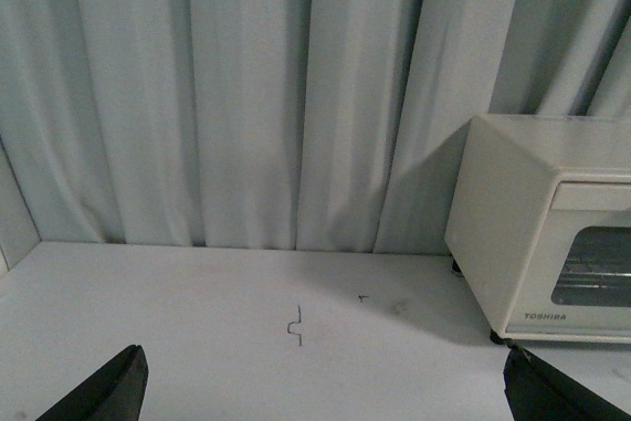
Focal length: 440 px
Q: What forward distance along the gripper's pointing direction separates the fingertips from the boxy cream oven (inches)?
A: 10.5 inches.
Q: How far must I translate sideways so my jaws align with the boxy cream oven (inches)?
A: 8.8 inches right.
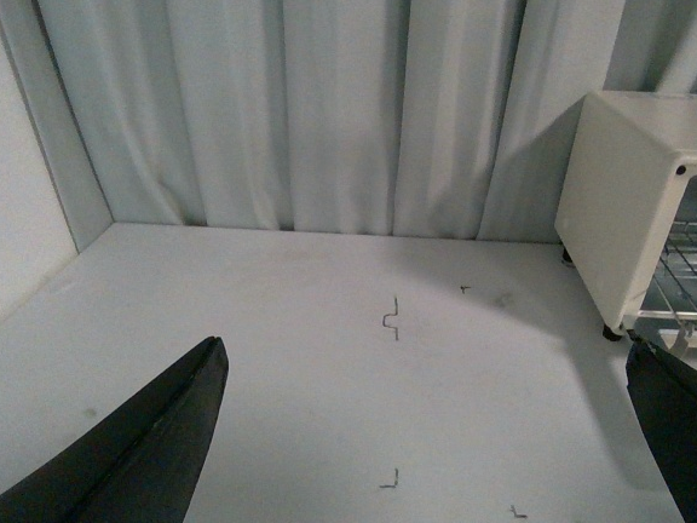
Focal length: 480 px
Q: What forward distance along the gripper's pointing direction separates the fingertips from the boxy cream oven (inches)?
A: 10.4 inches.
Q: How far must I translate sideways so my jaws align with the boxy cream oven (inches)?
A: 8.7 inches right.
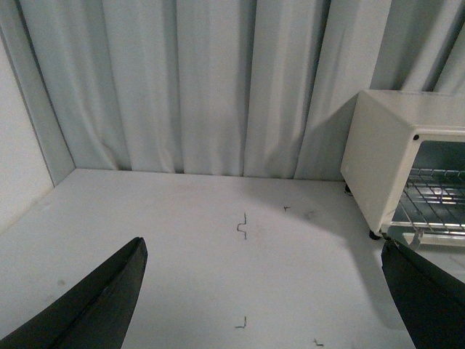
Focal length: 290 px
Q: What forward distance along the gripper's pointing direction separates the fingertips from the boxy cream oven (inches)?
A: 10.4 inches.
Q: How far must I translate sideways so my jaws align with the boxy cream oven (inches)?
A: 8.7 inches right.
